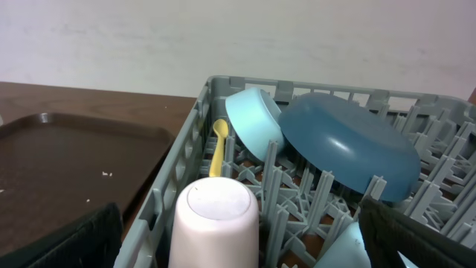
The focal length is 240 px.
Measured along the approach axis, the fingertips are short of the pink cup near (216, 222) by 3.9 centimeters.
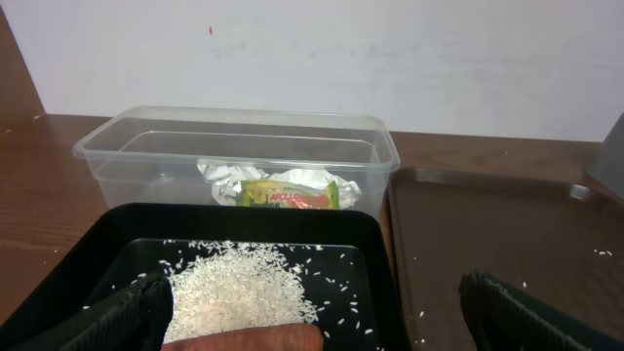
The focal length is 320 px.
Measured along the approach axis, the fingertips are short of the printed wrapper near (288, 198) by 23.4 centimeters.
